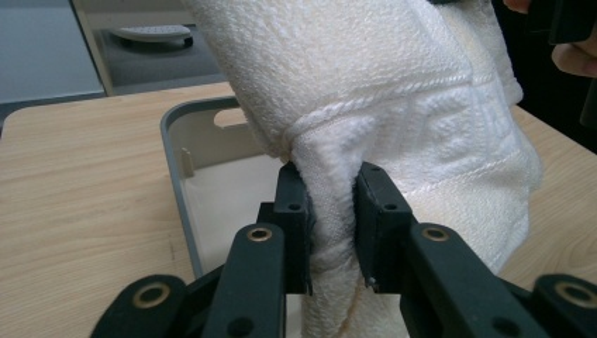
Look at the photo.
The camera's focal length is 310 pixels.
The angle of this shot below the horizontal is 44°.
